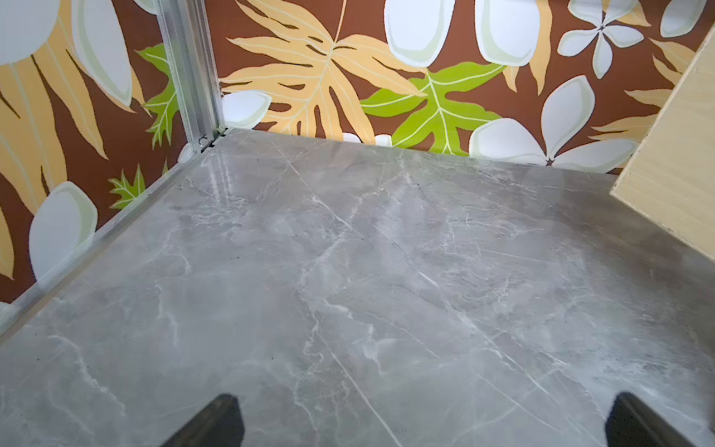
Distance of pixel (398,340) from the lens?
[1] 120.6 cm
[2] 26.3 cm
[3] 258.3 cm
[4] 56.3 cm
2
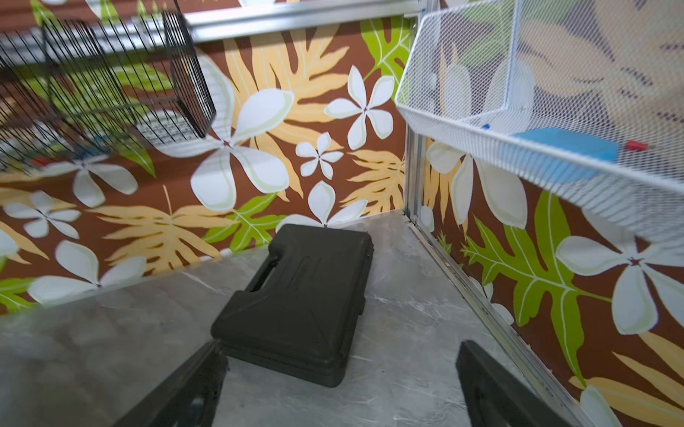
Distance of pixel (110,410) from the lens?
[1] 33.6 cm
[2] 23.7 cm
1
